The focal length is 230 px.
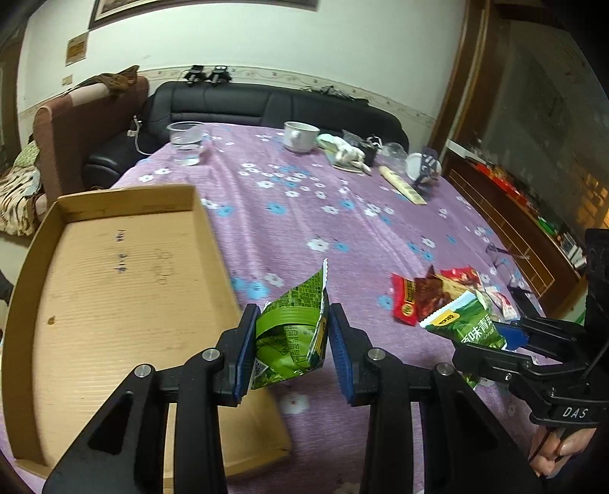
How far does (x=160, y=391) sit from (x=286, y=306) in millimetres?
64

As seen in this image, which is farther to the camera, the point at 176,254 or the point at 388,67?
the point at 388,67

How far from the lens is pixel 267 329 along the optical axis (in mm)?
97

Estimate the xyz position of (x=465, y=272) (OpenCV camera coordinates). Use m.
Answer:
(0.257, 0.035, 0.279)

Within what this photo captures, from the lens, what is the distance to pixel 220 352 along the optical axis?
0.256 ft

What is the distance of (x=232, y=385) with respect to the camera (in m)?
0.068

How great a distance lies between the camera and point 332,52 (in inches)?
48.25

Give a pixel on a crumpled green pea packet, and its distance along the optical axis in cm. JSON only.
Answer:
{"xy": [292, 338], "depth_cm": 8.7}

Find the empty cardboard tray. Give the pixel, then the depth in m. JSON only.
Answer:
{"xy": [114, 289], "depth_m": 0.170}

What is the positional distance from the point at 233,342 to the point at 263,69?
179.7cm

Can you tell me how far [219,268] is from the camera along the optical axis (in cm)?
19.1

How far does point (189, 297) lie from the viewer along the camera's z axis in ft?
0.634

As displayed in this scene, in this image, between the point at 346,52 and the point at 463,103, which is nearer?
the point at 463,103

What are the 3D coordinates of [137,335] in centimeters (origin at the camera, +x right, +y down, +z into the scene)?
(-12.4, 6.9, 14.9)

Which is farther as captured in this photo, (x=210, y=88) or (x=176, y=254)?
(x=210, y=88)

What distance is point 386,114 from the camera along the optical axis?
1.430 meters

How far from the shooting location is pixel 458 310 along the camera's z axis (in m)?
0.126

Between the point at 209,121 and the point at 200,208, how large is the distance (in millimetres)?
1340

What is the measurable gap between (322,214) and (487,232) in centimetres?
46.5
